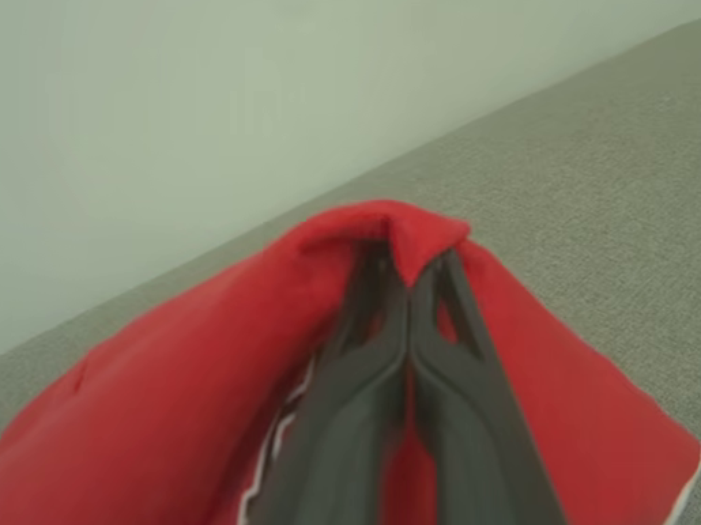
**Question:** Give me the depth of the spot at [343, 38].
**Answer:** 20.0in.

**Question:** Say the depth of the spot at [554, 250].
**Answer:** 14.0in.

**Question:** Is the spot at [526, 8] or the spot at [290, 78] the nearer one?
**Answer:** The spot at [290, 78].

**Question:** What is the distance between the camera and the spot at [177, 238]?
**Answer:** 19.7in.

**Question:** How much distance lies between the spot at [343, 38] and the spot at [384, 128], point to point?
**Answer:** 3.4in.

**Question:** Which lies at a shorter distance from the camera: the spot at [384, 128] or the spot at [71, 195]?
**Answer:** The spot at [71, 195].

**Question:** Quick check: how far is the spot at [526, 8] from the spot at [71, 195]?
**Answer:** 16.2in.

